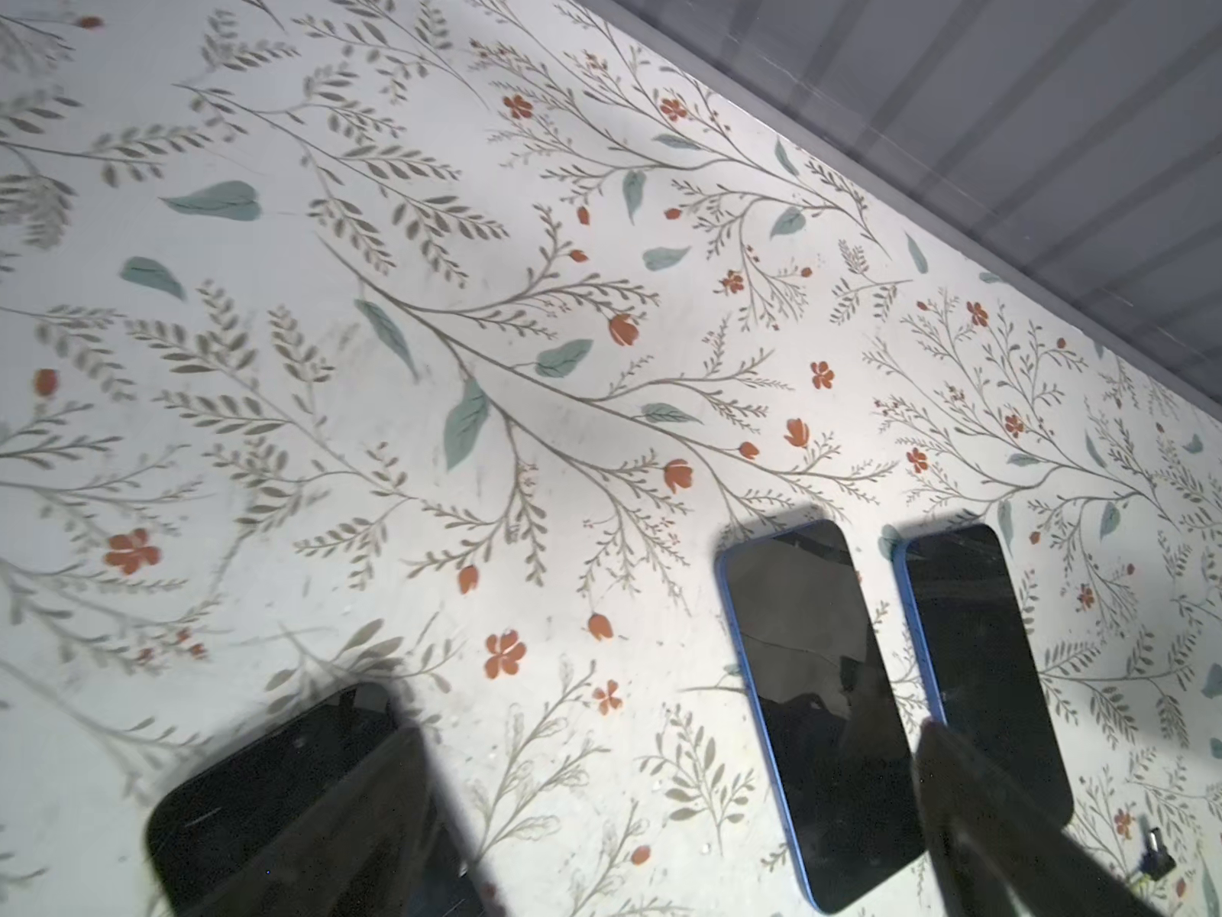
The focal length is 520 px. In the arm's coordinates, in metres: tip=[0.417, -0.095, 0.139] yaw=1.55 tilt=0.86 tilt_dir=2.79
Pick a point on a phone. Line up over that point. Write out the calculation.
Phone: at (818, 685)
Going straight down, the gripper lands at: (557, 693)
Gap right in the image ≈ 0.117 m
Gap up in the image ≈ 0.000 m
Image right, in the arm's axes = (cos(yaw), sin(yaw)) = (cos(1.55), sin(1.55)) = (0.021, 1.000)
Image up, in the arm's axes = (-sin(yaw), cos(yaw)) = (-1.000, 0.021)
Move = gap right × image right + gap up × image up = 0.117 × (0.021, 1.000) + 0.000 × (-1.000, 0.021) = (0.002, 0.117) m
Goal = tip + move = (0.417, -0.095) + (0.002, 0.117) = (0.419, 0.022) m
Length of the move = √(0.002² + 0.117²) = 0.117 m
Lined up already (within 0.02 m)? 0.117 ≥ 0.02, so no
